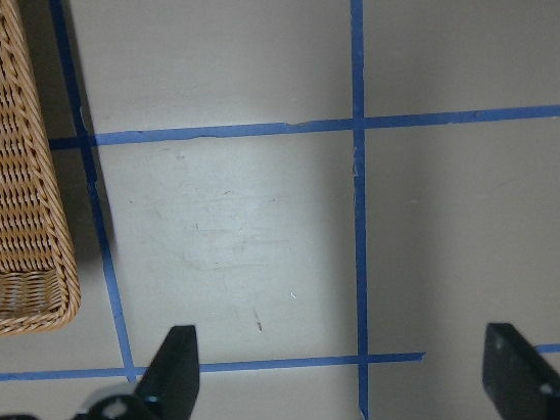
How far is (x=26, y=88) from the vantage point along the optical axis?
347 millimetres

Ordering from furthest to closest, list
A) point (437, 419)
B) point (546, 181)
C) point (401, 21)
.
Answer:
point (437, 419) → point (546, 181) → point (401, 21)

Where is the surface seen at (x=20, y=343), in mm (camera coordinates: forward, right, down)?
(485, -257, 133)

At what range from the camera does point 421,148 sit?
40.9 cm

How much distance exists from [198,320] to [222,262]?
67mm

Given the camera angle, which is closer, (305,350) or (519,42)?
(519,42)

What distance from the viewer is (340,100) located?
0.400 meters

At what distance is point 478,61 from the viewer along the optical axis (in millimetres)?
385

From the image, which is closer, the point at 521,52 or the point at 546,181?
the point at 521,52

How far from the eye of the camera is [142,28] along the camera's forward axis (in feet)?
1.279

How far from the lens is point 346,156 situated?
0.414 metres

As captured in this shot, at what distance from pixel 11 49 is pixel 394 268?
35.1 cm

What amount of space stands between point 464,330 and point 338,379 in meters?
0.135

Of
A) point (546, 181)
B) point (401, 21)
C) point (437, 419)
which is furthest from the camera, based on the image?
point (437, 419)

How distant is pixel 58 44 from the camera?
39.7cm

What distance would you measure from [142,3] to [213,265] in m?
0.228

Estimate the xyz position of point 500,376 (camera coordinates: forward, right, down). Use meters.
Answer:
(0.128, 0.061, 0.046)

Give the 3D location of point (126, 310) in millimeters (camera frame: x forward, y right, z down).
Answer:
(469, -148, 97)

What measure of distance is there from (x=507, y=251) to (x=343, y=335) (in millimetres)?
175

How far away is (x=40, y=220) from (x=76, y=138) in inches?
3.06

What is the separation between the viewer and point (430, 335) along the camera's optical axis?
46.4 cm

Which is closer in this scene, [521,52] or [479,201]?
[521,52]

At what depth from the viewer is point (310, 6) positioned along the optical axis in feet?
1.244
